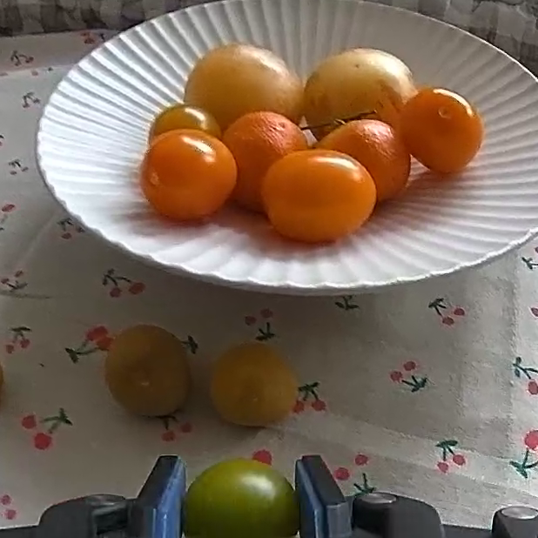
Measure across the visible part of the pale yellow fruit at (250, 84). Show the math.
Physical span ~ 4.9 cm
Opposite edges: (183, 93), (299, 78)
Span in the image = sqrt((299 - 183)**2 + (93 - 78)**2) = 117 px
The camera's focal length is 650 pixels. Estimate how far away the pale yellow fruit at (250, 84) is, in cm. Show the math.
Distance = focal length * physical span / span in the image = 650 * 4.9 / 117 = 27.2 cm
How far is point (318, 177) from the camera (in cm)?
20.7
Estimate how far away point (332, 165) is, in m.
0.207
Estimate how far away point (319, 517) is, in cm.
10.6
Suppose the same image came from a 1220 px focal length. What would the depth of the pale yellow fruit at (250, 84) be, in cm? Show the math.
Distance = focal length * physical span / span in the image = 1220 * 4.9 / 117 = 51.1 cm
